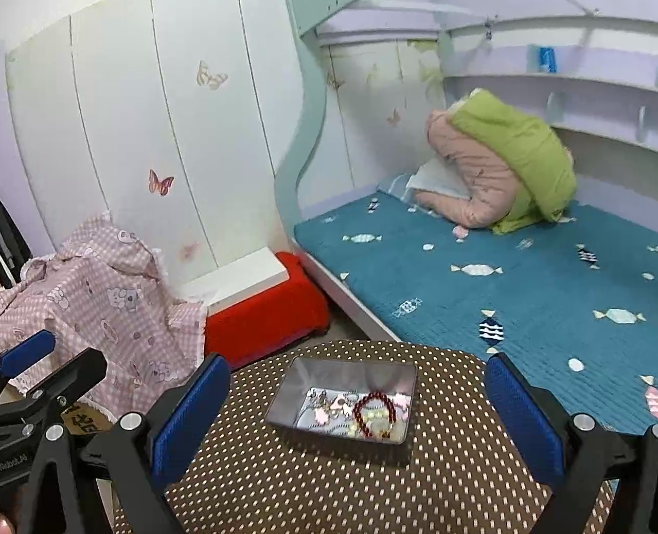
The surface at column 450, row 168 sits 125.1 centimeters from the camera.
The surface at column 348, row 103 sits 144.0 centimeters from the camera.
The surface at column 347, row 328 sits 149.0 centimeters from the camera.
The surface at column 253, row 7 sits 105.4 centimeters from the camera.
